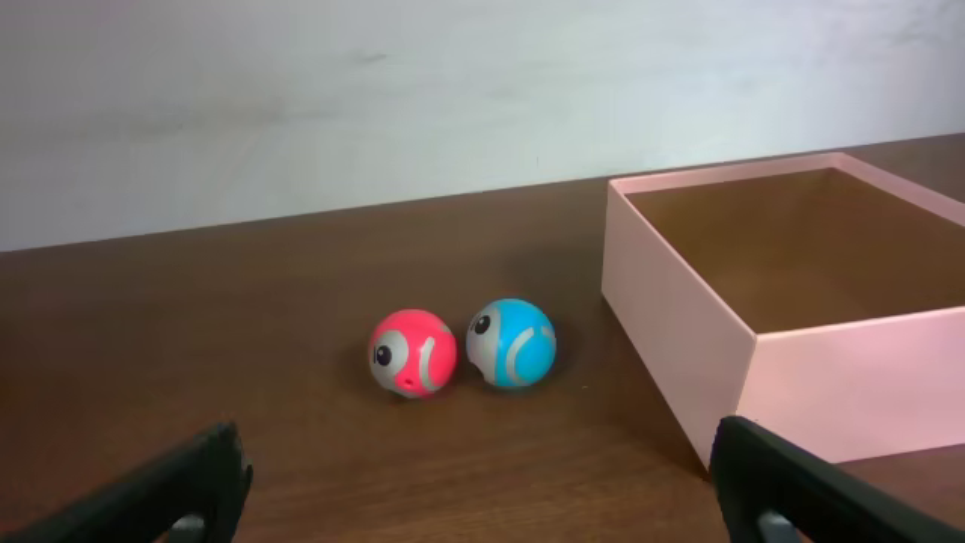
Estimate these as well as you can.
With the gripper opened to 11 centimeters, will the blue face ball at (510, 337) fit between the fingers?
Yes

